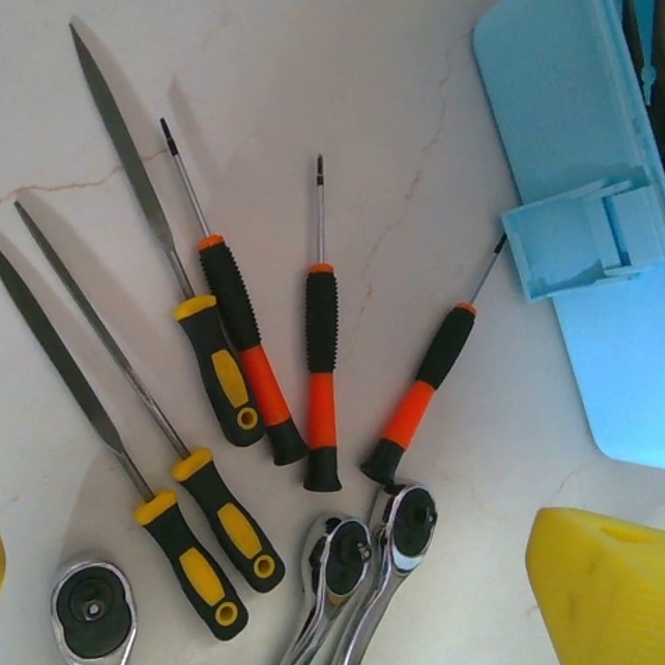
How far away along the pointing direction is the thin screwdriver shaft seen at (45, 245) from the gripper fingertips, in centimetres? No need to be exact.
12 cm
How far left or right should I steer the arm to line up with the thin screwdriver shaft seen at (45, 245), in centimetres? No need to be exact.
8 cm to the left
